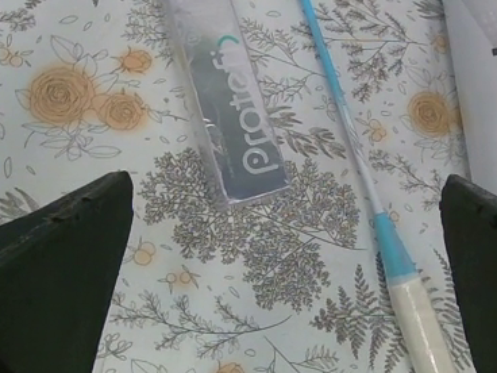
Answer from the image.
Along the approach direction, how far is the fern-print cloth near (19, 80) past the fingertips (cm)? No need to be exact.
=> ~16 cm
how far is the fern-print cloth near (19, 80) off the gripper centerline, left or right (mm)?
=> 179 mm to the left
